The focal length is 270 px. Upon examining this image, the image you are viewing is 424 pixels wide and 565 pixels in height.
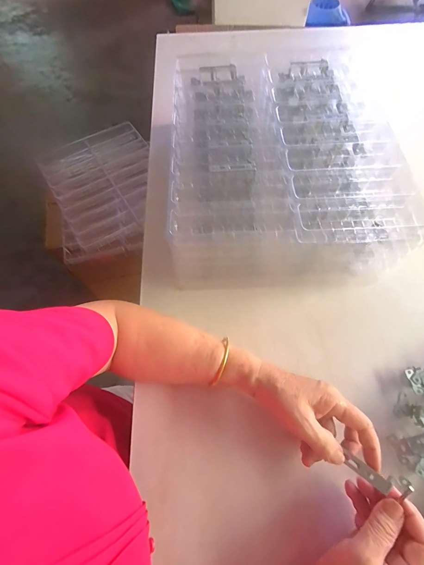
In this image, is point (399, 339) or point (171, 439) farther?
point (399, 339)

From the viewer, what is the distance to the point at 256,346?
417mm

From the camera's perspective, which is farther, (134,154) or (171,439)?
(134,154)

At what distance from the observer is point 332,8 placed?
5.998ft

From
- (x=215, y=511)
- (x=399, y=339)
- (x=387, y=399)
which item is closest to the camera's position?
(x=215, y=511)

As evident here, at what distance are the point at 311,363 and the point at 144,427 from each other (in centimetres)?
25.5

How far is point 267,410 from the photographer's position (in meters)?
0.372

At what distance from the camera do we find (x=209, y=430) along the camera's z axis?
369 millimetres

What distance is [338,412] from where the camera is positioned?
0.991 ft

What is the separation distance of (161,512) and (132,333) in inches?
8.37

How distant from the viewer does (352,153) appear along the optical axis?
432 mm

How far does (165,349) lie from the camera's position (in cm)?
34.8

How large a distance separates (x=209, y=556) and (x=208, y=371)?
20.6cm

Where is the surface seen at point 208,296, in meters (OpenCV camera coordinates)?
(-0.006, 0.022, 0.444)

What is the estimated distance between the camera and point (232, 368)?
339 mm

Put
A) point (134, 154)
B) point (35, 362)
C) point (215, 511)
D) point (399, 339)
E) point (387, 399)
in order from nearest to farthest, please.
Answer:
point (35, 362) < point (215, 511) < point (387, 399) < point (399, 339) < point (134, 154)

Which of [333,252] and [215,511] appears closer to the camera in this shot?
[215,511]

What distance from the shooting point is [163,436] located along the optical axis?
366mm

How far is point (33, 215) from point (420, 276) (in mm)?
2109

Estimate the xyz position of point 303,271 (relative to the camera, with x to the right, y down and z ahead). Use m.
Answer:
(0.146, -0.017, 0.435)

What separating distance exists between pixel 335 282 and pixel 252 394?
24.6 centimetres

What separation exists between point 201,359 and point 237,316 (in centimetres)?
11.2

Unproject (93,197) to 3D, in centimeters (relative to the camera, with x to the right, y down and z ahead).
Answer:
(-37.1, -26.7, 85.2)
